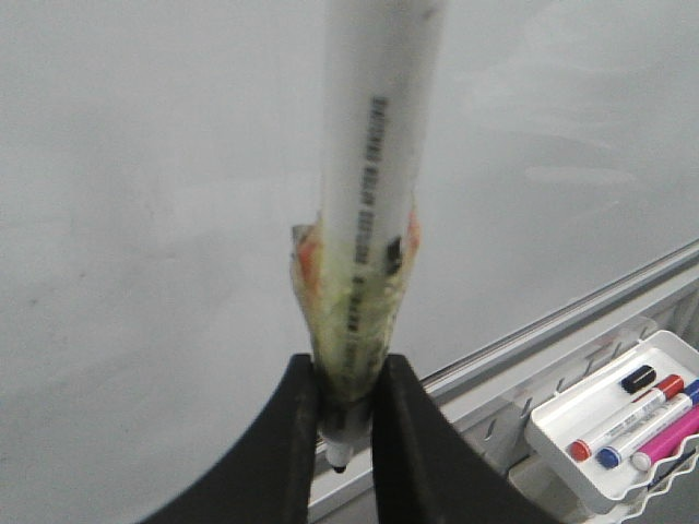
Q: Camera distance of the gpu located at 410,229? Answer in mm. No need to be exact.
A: I can't tell, because I don't see any gpu.
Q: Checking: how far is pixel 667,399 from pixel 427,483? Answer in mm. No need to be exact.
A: 517 millimeters.
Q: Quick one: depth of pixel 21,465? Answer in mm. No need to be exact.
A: 178 millimeters.
